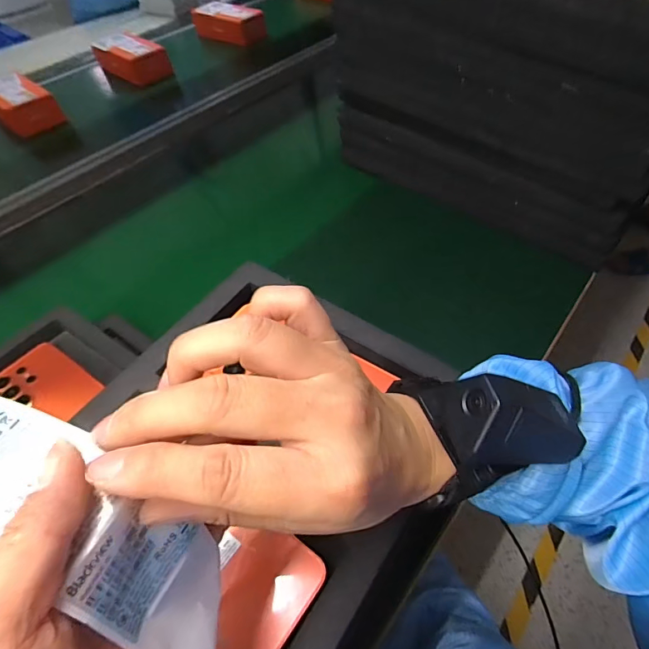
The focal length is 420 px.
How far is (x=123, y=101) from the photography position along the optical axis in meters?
1.104

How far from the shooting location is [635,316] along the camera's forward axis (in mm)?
1266

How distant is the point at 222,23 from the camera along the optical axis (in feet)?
3.810

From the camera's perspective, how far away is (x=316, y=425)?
5.55 inches

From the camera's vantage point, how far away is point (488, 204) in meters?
0.603

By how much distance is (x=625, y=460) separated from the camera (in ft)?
0.706

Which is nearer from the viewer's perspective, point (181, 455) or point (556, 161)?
point (181, 455)

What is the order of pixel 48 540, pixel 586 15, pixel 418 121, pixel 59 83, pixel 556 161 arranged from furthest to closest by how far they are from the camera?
1. pixel 59 83
2. pixel 418 121
3. pixel 556 161
4. pixel 586 15
5. pixel 48 540

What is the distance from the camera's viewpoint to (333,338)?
6.79 inches

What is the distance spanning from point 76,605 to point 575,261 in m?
0.606

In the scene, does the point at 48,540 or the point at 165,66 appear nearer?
the point at 48,540

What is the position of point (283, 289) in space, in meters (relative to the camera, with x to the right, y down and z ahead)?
(-0.015, -0.013, 0.164)

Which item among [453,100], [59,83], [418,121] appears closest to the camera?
[453,100]

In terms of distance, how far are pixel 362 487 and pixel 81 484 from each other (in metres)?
0.085

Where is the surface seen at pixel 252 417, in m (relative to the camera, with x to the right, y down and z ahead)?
(-0.022, 0.030, 0.136)

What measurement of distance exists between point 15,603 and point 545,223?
60.6cm

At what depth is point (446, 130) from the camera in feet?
1.955

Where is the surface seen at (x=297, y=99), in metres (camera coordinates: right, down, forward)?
(-0.056, -0.518, 0.982)

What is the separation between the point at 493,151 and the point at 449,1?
7.23 inches

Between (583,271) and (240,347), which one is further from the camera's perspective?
(583,271)

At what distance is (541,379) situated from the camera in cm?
21.2

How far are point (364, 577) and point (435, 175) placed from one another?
589mm

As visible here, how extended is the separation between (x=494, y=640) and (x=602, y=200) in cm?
53.2
